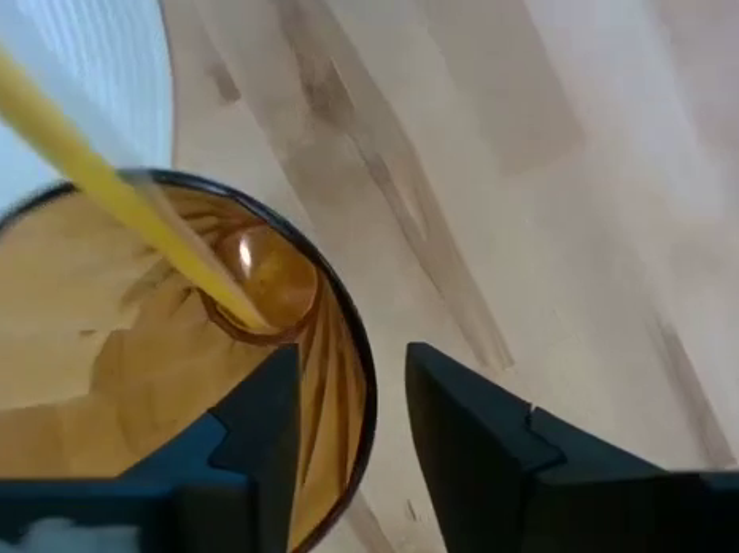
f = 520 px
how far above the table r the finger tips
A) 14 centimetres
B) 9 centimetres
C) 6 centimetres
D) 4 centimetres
A) 14 centimetres
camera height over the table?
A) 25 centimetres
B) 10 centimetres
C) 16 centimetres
A) 25 centimetres
